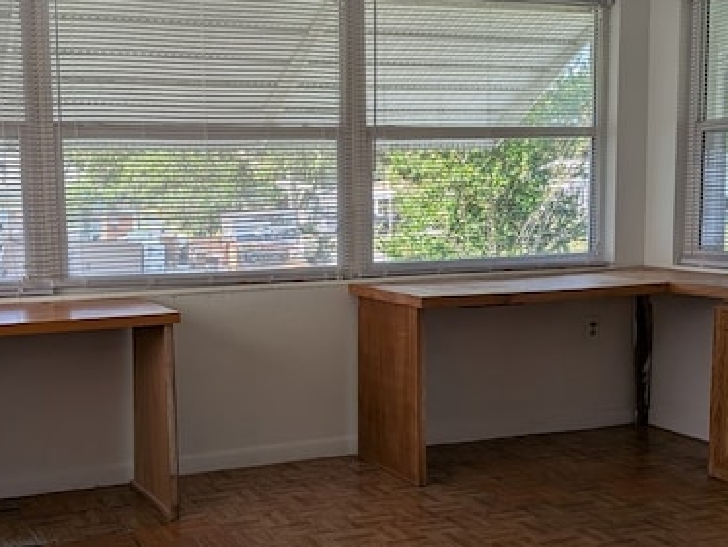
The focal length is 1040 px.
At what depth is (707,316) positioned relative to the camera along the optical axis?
5382 millimetres

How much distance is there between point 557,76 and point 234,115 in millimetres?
1789

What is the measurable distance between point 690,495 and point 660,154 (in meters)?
1.97

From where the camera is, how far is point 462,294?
14.8 ft

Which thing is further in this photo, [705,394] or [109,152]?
[705,394]

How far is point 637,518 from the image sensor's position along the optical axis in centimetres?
410

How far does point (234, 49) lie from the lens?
4.74m

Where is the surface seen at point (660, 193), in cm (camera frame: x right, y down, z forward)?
(156, -42, 565)

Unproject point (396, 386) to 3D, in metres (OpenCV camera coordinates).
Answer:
(0.14, 0.51, 4.68)

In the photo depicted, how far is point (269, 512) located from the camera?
163 inches

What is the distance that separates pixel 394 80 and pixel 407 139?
286 mm

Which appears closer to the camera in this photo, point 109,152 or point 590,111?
point 109,152

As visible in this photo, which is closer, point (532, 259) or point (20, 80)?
point (20, 80)

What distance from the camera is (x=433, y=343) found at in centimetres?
524

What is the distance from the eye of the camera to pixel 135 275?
461 cm

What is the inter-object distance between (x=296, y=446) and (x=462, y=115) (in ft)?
6.02

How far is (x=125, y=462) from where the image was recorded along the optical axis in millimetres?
4592

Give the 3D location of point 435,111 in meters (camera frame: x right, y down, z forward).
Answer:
(0.34, -0.79, 5.21)

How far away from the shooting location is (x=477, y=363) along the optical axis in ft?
17.6

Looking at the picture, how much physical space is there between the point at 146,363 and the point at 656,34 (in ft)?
10.5

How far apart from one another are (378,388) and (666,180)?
1977mm
